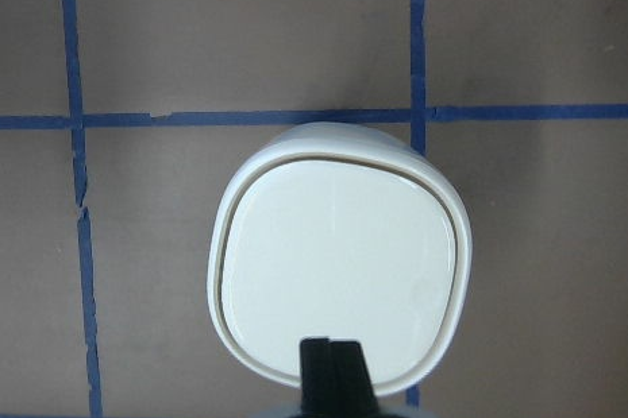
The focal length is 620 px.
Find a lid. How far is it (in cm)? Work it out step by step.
Pixel: (342, 236)
Edge pixels: (213, 243), (468, 271)
Apparent size = √((468 - 213)² + (271 - 243)²) = 257 px
True size ≈ 12.8 cm
Depth = focal length × true size / apparent size = 620 × 12.8 / 257 = 30.9 cm
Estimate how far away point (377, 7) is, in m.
0.424
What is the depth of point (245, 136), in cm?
44.6
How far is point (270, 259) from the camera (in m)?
0.313
